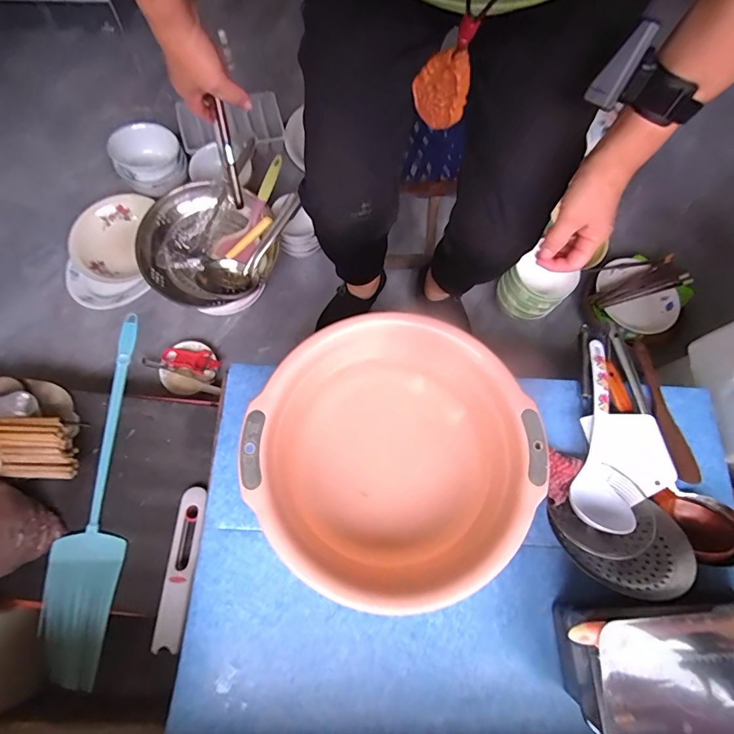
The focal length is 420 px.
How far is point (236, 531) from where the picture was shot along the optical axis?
0.553 m

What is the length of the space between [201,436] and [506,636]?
57.4 cm

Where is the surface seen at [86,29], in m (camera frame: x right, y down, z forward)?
(-0.772, -0.928, 1.150)

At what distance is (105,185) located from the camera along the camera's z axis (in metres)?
1.081

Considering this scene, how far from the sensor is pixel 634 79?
38.8 cm

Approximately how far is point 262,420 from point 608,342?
0.526 meters

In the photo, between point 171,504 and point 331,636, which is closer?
point 331,636

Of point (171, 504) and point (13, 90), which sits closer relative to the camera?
point (171, 504)

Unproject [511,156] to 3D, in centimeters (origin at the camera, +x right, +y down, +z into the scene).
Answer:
(16.9, -24.7, 49.1)

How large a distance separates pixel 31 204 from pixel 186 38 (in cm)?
91.1

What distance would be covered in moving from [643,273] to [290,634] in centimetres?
101.5

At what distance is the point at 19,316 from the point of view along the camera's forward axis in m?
0.956

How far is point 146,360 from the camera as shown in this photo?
0.900m

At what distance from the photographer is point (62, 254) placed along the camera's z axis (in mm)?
1007

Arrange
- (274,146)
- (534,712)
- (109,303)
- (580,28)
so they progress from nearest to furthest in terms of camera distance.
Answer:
(580,28), (534,712), (109,303), (274,146)

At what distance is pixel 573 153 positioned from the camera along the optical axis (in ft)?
1.628

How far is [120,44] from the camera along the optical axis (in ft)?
3.865

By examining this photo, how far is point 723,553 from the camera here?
0.513 metres

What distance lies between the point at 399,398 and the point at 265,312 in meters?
0.477

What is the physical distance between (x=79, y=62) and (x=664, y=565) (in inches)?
66.41

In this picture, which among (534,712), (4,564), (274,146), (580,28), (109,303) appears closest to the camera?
(580,28)

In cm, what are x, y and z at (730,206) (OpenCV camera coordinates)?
(101.5, -44.8, 116.9)

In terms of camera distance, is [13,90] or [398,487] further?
[13,90]
